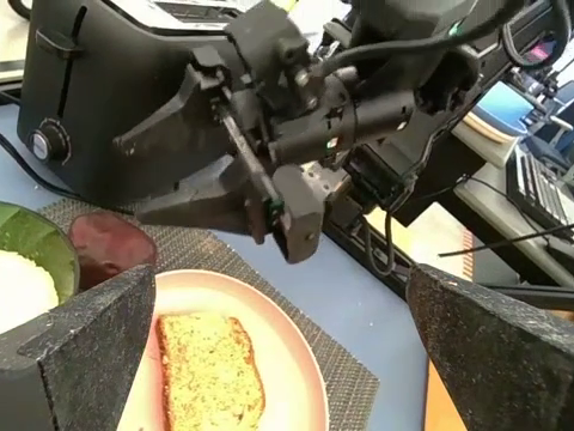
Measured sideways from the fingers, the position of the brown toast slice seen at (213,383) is 3.9 centimeters left.
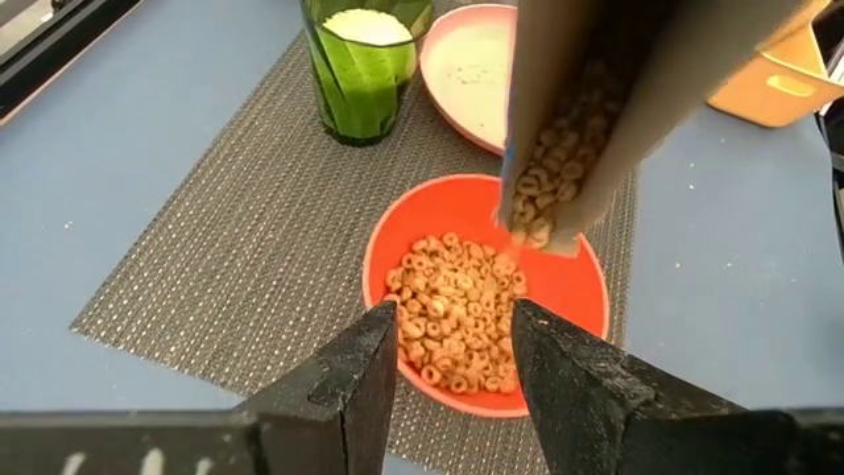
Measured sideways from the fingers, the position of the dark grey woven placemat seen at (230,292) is 14.2 centimeters left.
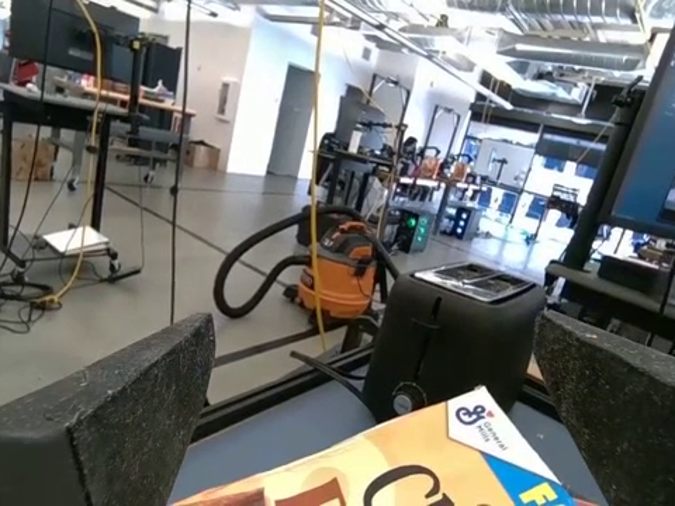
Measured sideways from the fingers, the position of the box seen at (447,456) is 5.1 centimeters right.
